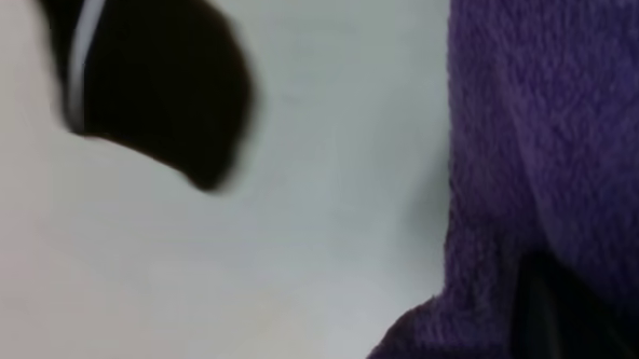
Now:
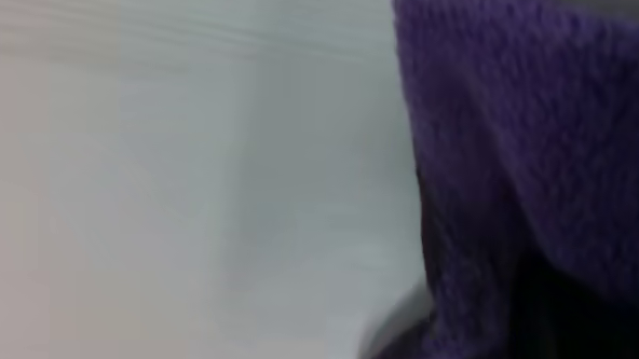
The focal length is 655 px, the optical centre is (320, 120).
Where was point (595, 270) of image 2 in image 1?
moved
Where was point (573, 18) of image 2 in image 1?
moved
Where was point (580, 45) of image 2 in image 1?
moved
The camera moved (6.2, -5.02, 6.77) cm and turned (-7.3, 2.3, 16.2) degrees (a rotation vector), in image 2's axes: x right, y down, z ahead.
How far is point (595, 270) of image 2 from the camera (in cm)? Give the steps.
Same point in image 1: it moved, so can't triangulate
Estimated depth ≈ 11.7 cm
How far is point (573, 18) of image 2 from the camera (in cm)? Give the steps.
Same point in image 1: it moved, so can't triangulate
Estimated depth ≈ 11.2 cm
